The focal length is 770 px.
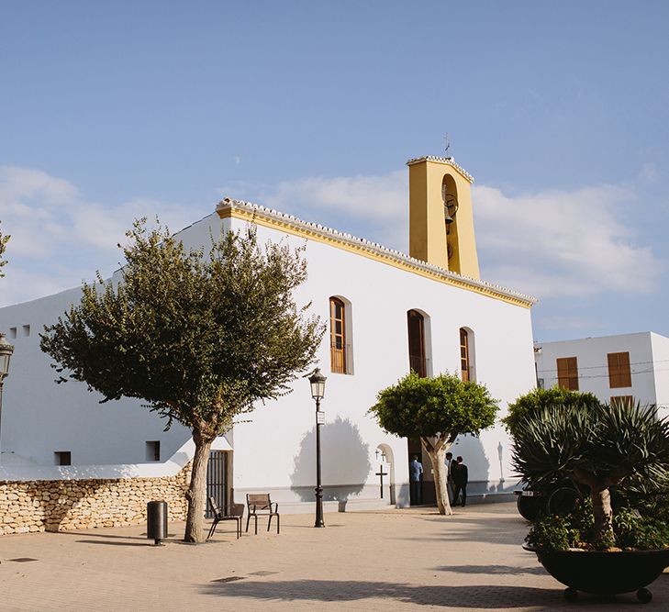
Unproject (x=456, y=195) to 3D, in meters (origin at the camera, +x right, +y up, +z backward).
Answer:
(4.71, 4.25, -29.58)

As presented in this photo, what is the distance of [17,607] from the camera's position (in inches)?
310

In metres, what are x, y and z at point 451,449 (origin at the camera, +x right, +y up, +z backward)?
(3.87, -4.71, -25.22)

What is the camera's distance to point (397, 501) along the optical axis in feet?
73.3

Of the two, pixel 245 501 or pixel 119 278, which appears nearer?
pixel 245 501

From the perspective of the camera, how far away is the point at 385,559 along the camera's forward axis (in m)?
11.0

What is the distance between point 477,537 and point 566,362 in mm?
37766

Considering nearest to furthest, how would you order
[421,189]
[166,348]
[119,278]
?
[166,348] < [119,278] < [421,189]

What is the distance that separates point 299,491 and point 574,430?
12.7m

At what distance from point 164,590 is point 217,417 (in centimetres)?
518

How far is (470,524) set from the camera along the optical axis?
16.8 meters

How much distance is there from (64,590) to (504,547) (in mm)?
6663

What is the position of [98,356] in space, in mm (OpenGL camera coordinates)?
(-4145, -887, -13469)

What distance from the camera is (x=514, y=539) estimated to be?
13344 mm

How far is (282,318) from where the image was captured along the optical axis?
1397 centimetres

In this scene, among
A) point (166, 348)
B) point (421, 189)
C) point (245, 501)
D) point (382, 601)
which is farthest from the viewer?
point (421, 189)

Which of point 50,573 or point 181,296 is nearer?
point 50,573

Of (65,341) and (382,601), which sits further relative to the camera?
(65,341)

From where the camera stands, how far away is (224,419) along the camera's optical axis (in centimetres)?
1381

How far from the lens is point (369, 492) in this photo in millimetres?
21578

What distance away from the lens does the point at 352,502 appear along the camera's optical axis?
20.9 meters

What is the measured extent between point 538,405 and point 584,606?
647 inches

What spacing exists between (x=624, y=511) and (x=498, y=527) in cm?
837
